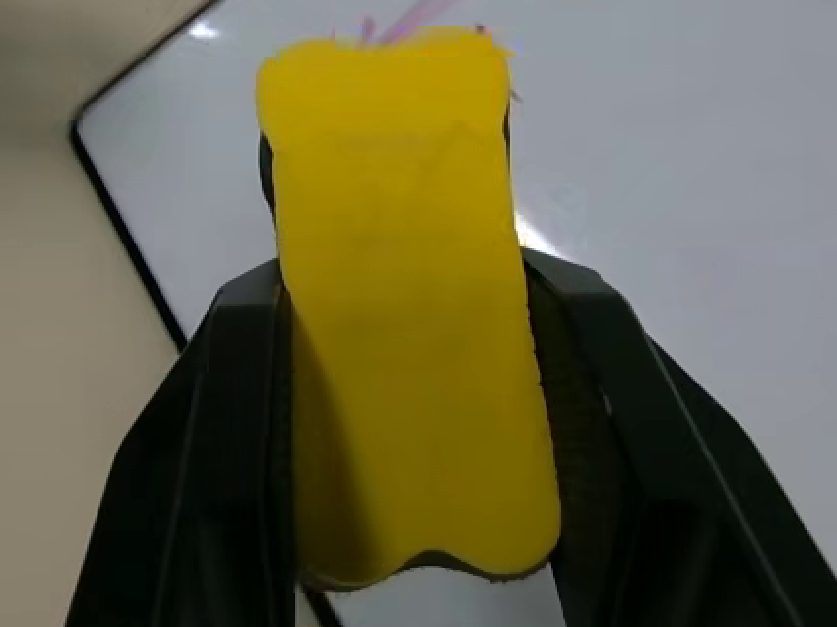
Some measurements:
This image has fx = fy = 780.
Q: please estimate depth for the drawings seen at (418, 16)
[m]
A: 0.247 metres
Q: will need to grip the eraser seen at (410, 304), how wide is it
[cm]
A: 2.5 centimetres
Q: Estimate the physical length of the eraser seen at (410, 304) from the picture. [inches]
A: 2.3 inches
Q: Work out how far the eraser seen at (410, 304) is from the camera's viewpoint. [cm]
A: 8.4 centimetres
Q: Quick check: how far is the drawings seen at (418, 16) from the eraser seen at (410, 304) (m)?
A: 0.179 metres
